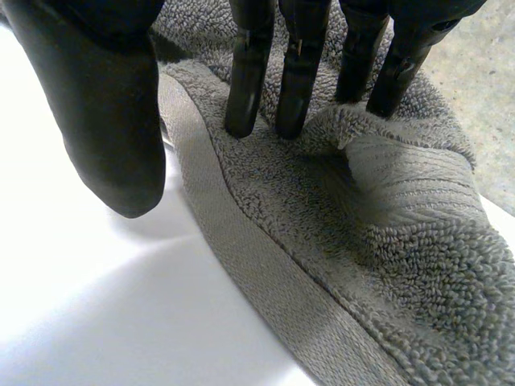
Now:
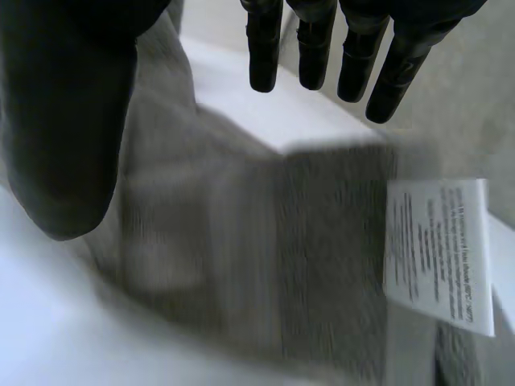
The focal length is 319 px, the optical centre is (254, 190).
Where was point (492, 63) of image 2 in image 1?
out of view
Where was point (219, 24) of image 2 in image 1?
out of view
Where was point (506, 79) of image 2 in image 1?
out of view
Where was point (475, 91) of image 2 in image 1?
out of view
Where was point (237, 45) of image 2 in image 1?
out of view
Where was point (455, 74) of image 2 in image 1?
out of view
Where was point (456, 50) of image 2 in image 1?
out of view
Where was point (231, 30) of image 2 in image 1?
out of view
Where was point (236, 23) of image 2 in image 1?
out of view
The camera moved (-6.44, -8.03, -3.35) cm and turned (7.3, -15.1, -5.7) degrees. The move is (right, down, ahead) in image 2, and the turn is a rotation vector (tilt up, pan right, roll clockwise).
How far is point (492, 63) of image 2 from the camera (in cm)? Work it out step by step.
Match in image 1: out of view, so can't triangulate
Estimated depth ≈ 51.6 cm
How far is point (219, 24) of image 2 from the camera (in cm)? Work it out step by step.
Match in image 1: out of view, so can't triangulate
Estimated depth ≈ 79.7 cm
